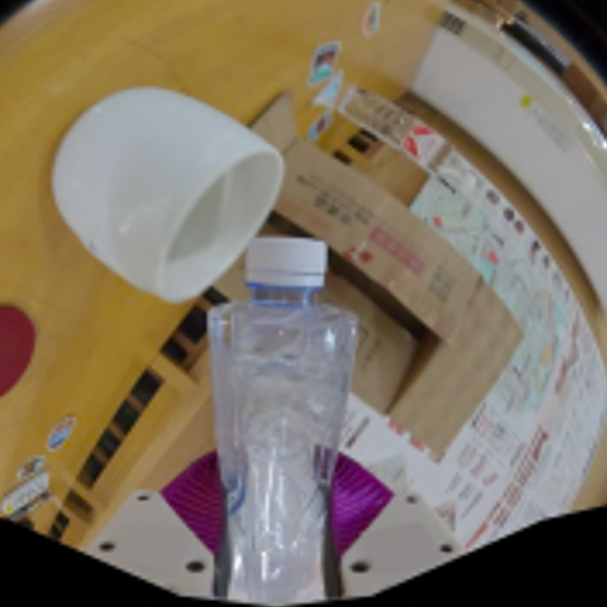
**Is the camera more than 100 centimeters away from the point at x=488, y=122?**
no

